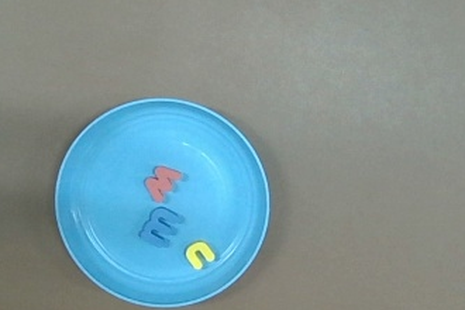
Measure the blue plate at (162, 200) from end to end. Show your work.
Actual size ≈ 19.8 cm
Endpoints: (55, 202), (268, 202)
Size in the image = 268 - 55 = 213 px
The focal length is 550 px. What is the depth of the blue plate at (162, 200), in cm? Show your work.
Distance = focal length · actual size / size in the image = 550 · 19.8 / 213 = 51.1 cm
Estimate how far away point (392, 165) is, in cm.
53.0
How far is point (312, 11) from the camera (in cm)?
50.8
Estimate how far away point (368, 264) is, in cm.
54.3
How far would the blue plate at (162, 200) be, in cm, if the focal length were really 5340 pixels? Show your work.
Distance = focal length · actual size / size in the image = 5340 · 19.8 / 213 = 496.4 cm
